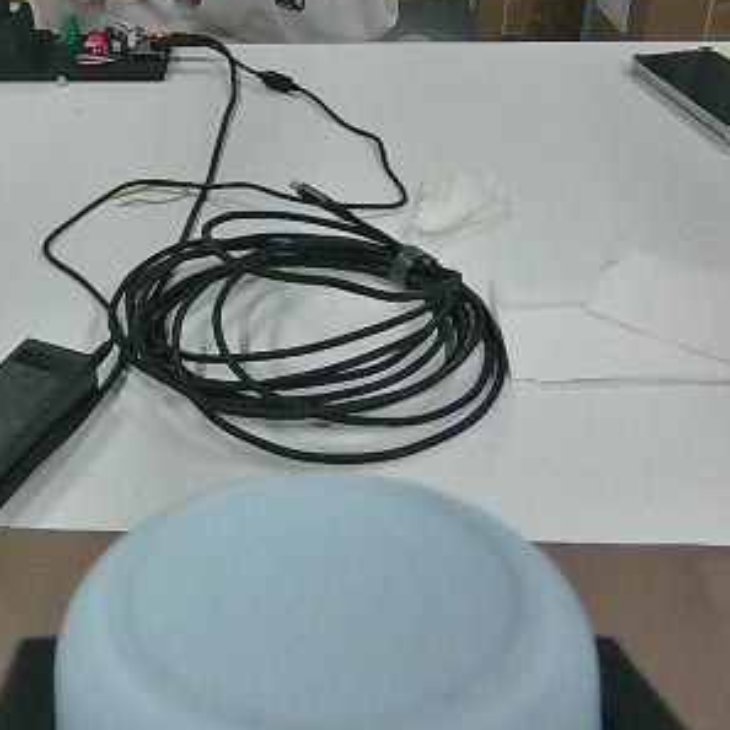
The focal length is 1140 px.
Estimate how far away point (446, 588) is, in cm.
12.2
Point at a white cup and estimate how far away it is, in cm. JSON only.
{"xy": [320, 672], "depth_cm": 11.1}
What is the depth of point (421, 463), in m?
0.58
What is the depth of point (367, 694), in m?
0.11
